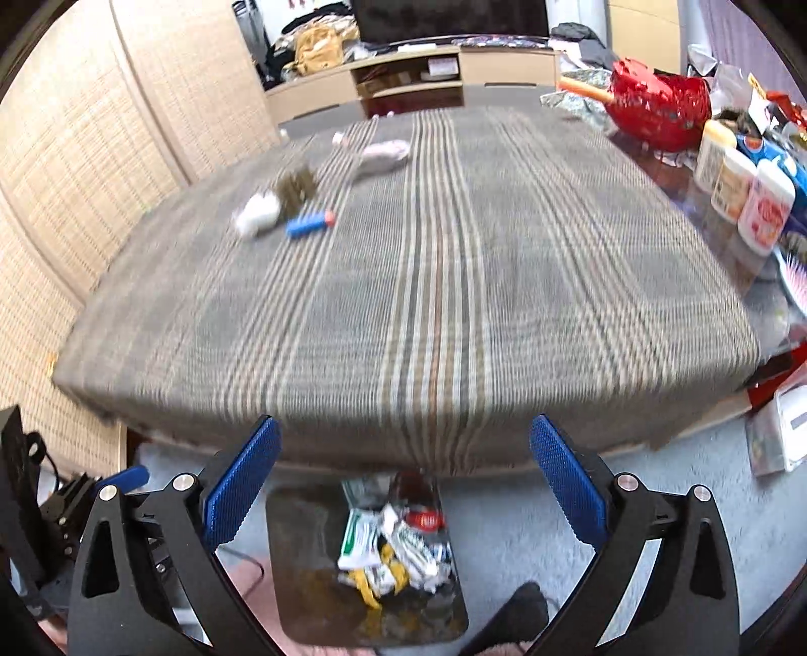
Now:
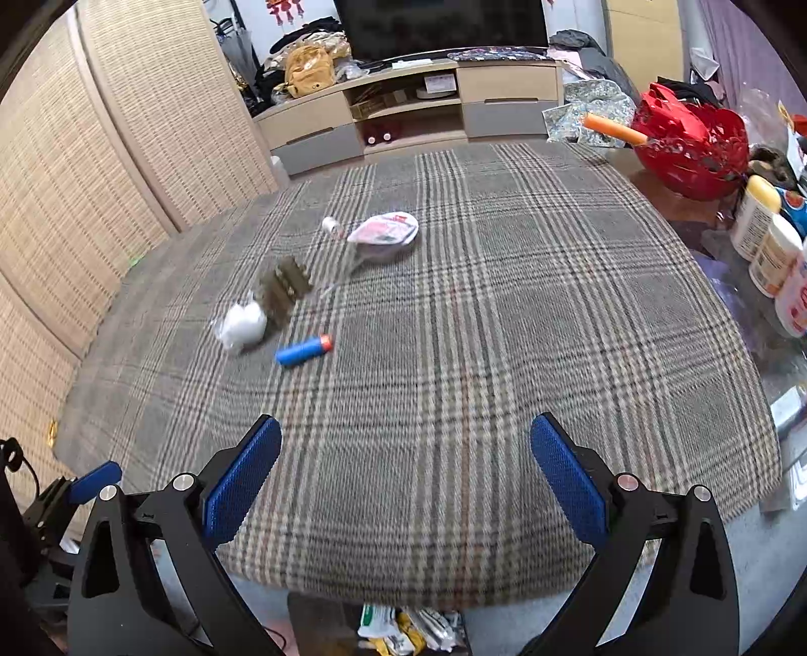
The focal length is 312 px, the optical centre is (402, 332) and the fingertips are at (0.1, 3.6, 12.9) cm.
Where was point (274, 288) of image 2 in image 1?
[289, 188]
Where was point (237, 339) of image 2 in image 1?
[253, 225]
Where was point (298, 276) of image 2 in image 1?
[309, 182]
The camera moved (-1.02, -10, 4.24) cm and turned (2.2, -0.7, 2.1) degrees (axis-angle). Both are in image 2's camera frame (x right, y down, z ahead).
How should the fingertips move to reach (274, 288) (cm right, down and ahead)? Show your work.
Match in image 1: (289, 188)
Lens distortion: too large to triangulate
Depth ≈ 25.7 cm
Right of the camera ≈ -11.3 cm
Down from the camera ≈ -3.9 cm
From the fingertips = (right, down, depth) − fingertips = (-11.3, -3.9, 25.7) − (0.1, 3.6, 12.9) = (-11.4, -7.5, 12.8) cm
Would the fingertips close on that exact spot? no
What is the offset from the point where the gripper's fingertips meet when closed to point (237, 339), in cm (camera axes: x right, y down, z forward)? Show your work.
Match in image 1: (253, 225)
Lens distortion: too large to triangulate
Depth ≈ 24.9 cm
Right of the camera ≈ -14.6 cm
Down from the camera ≈ 0.7 cm
From the fingertips = (right, down, depth) − fingertips = (-14.6, 0.7, 24.9) − (0.1, 3.6, 12.9) = (-14.7, -2.9, 12.0) cm
Would the fingertips close on that exact spot? no
